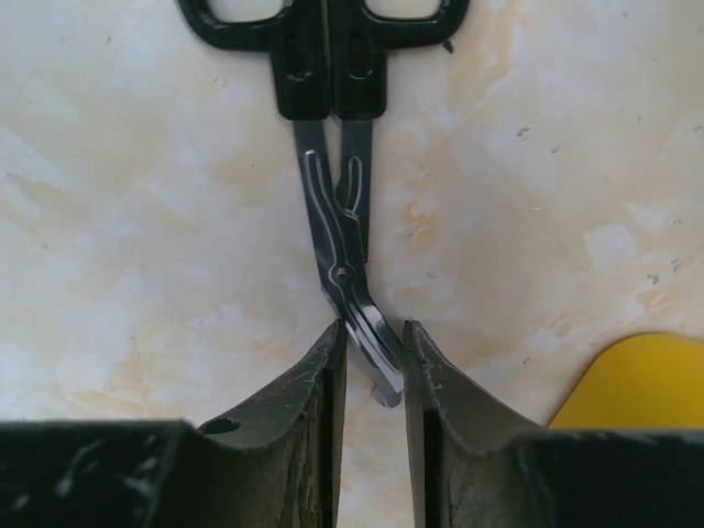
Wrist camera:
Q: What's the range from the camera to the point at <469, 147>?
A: Approx. 11.9 cm
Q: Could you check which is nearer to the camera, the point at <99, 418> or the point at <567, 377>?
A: The point at <567, 377>
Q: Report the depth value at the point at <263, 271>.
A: Approx. 14.1 cm
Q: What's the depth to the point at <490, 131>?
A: Approx. 11.7 cm
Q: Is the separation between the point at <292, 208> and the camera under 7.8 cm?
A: No
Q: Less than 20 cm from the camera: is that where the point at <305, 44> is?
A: Yes
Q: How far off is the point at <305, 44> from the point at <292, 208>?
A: Approx. 4.2 cm
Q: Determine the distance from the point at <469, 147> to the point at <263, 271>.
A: Approx. 6.8 cm
